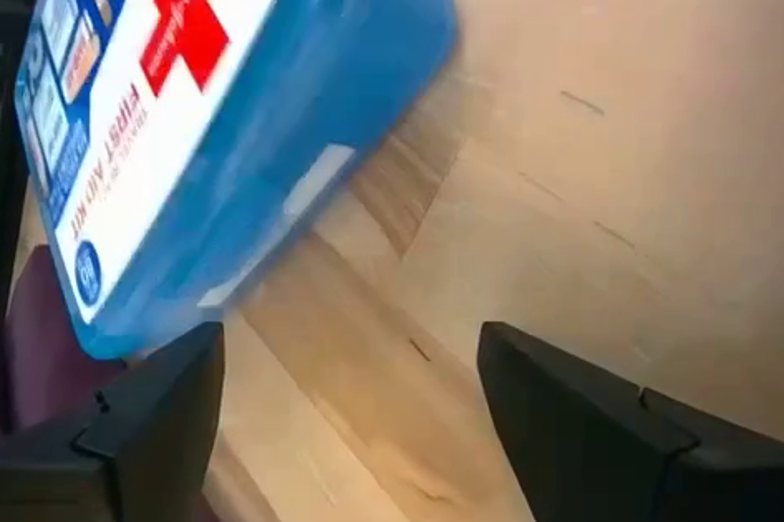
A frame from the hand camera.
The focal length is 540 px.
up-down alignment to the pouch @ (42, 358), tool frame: 6.6 centimeters down.
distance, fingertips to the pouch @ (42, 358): 18.2 centimeters.
